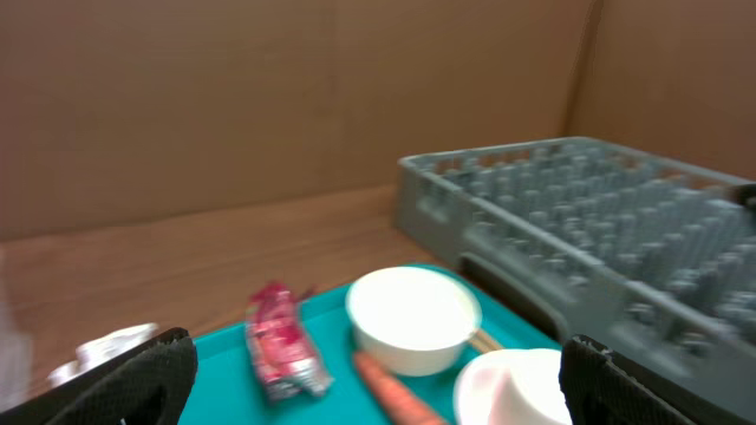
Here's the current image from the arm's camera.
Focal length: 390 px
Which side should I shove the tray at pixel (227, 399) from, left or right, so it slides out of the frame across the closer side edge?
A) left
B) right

B

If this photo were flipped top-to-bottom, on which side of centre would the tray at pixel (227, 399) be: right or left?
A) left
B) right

A

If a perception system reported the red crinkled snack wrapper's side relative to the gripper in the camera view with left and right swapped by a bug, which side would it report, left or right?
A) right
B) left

A

